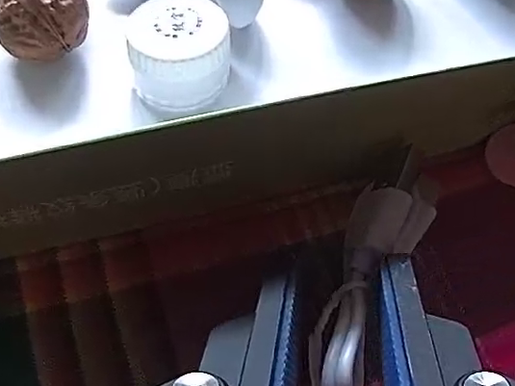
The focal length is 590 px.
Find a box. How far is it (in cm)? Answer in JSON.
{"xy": [327, 52], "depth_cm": 17.4}
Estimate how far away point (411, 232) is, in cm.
13.2
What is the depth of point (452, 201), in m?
0.149
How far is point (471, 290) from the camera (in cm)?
13.5
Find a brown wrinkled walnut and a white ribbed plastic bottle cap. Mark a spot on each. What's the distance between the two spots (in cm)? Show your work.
Brown wrinkled walnut: pixel (38, 8), depth: about 13.9 cm
White ribbed plastic bottle cap: pixel (178, 35), depth: about 14.3 cm
Offset in the image plane: about 3.9 cm
Depth offset = 14.3 - 13.9 = 0.4 cm
Total distance = sqrt(offset in the image plane^2 + depth offset^2) = sqrt(3.9^2 + 0.4^2) = 3.9 cm
